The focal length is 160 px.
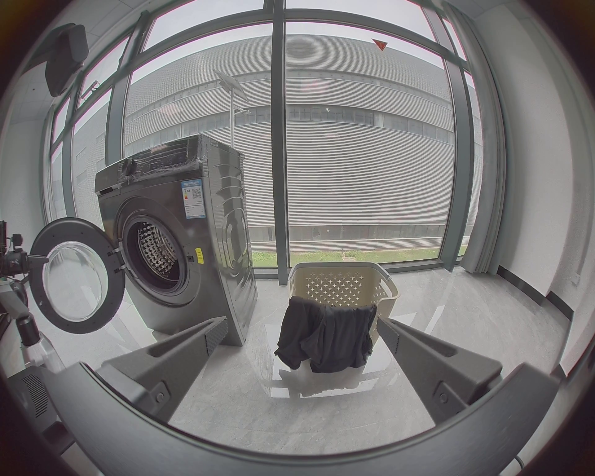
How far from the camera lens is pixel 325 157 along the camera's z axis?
3.207 ft

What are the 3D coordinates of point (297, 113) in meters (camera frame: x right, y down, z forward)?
(0.000, -0.791, 0.872)

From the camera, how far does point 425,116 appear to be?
33.14 inches

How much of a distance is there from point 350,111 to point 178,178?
1.07 meters

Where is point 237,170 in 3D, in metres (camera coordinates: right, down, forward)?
(-0.265, -0.293, 0.649)

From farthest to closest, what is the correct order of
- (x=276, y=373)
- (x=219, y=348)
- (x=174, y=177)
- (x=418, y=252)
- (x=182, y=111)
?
(x=418, y=252)
(x=182, y=111)
(x=219, y=348)
(x=276, y=373)
(x=174, y=177)

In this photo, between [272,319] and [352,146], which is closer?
[272,319]

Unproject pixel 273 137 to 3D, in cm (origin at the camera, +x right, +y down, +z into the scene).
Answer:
(-13.3, -55.5, 80.1)

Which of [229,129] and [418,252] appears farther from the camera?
[418,252]

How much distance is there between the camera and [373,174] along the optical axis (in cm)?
101.5

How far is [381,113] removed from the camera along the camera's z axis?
0.86 meters

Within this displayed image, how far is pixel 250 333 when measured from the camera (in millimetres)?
717

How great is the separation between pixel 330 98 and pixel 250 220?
0.98 m

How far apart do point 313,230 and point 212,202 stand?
79.4 cm

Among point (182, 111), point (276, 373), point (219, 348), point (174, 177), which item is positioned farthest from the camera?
point (182, 111)

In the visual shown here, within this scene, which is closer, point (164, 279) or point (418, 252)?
point (164, 279)

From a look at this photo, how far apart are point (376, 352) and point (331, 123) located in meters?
1.30

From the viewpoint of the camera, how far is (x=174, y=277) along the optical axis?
0.62m

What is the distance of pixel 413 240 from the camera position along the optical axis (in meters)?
1.19

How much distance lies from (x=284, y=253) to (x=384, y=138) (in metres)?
1.05

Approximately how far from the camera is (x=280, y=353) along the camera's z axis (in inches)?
19.13

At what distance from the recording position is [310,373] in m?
0.52

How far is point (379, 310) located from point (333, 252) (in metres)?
0.75
